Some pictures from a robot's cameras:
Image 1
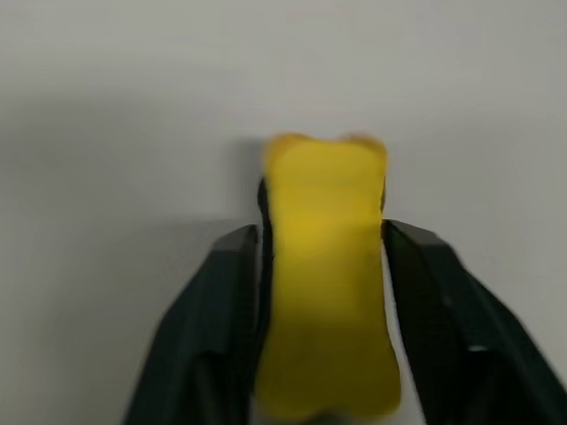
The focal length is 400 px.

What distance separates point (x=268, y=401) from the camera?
roughly 3.3 inches
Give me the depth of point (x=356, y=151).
roughly 4.4 inches
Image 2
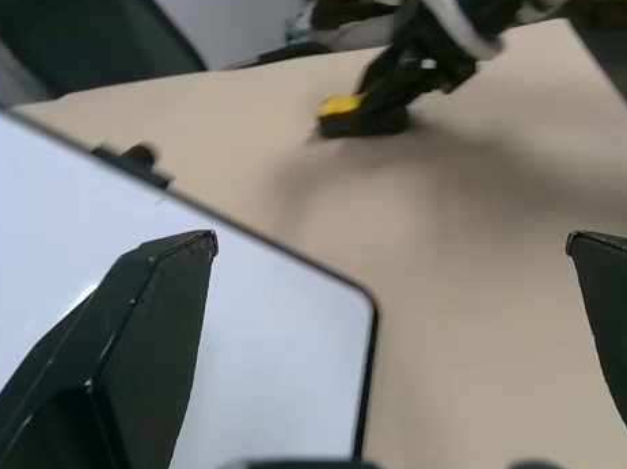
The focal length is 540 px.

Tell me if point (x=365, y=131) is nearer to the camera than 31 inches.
yes
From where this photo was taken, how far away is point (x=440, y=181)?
roughly 15.3 inches
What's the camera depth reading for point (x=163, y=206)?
roughly 10.1 inches
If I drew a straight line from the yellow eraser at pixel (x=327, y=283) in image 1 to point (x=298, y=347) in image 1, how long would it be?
roughly 0.6 inches
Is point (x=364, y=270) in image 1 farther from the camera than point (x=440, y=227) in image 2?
no
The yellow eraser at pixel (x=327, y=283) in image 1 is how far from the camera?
roughly 3.7 inches
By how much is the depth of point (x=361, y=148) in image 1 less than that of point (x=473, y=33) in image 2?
7.9 inches
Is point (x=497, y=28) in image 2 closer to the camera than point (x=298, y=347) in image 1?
no
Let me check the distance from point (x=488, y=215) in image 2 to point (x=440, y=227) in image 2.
roughly 1.3 inches
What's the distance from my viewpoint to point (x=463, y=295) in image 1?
roughly 2.7 inches
